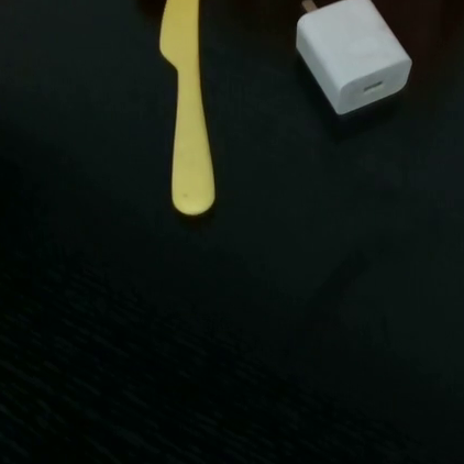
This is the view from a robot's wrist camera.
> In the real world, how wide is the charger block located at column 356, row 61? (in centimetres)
Around 4.9 cm.
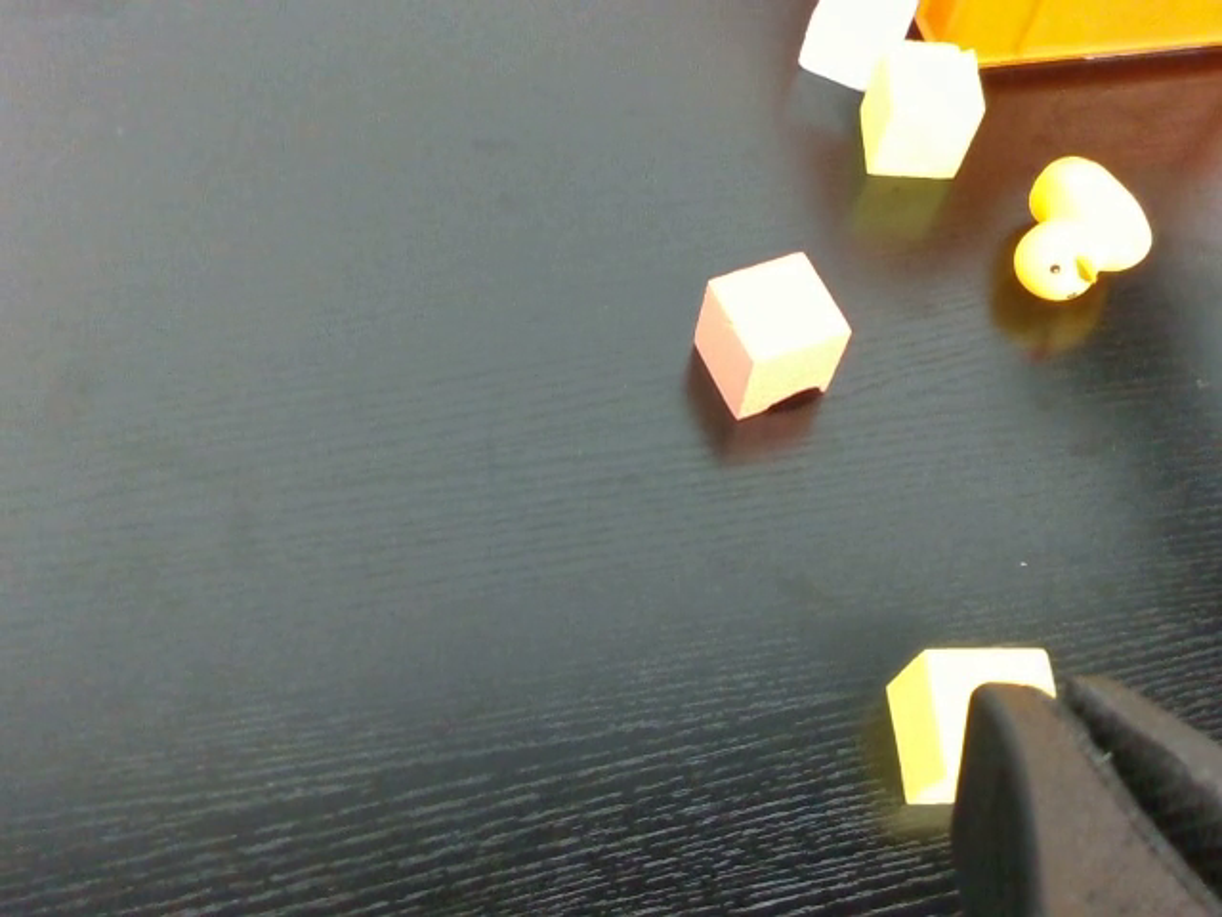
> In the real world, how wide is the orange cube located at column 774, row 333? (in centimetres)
Around 5.4 cm.
